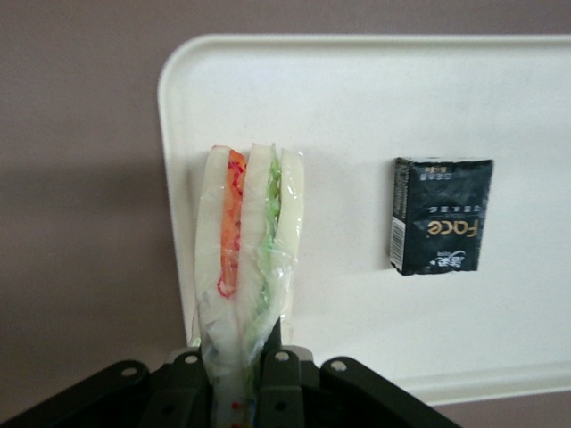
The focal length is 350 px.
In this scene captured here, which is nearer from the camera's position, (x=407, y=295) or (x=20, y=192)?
(x=20, y=192)

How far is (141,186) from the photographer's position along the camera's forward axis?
219mm

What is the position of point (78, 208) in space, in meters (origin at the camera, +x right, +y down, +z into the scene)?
(-0.133, -0.007, 0.219)

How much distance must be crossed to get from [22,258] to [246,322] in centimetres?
18.9

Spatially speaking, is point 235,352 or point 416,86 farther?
point 416,86

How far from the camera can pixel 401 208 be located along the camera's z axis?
219 millimetres

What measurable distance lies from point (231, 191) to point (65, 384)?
0.217 metres

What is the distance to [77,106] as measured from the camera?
204 mm

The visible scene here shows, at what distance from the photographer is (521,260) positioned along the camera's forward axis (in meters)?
0.258

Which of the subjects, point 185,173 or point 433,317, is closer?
point 185,173

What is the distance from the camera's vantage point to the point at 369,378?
0.343 ft

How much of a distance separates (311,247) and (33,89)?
0.193m

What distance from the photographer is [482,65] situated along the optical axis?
0.219 metres

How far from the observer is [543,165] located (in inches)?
9.45

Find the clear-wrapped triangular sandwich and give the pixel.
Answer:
(248,259)

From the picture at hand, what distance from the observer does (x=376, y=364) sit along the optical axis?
269 millimetres

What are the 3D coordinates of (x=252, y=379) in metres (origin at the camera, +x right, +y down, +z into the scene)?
(-0.012, 0.054, 0.115)

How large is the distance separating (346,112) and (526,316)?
0.217 meters
